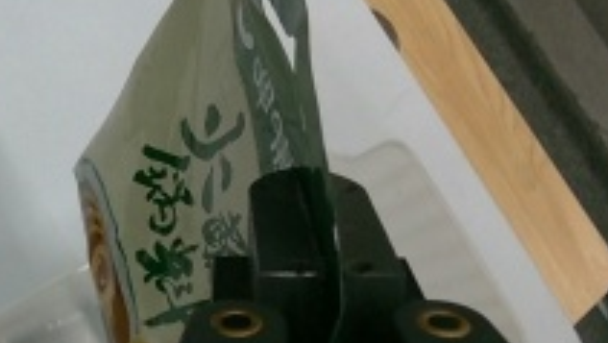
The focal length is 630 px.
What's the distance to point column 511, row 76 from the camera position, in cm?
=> 139.4 cm.
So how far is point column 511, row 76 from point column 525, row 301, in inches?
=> 41.8 in.
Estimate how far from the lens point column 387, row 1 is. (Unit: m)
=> 0.477 m.
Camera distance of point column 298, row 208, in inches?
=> 3.8 in.
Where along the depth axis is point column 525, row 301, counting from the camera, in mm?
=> 416 mm.
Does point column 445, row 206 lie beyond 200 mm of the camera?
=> Yes.
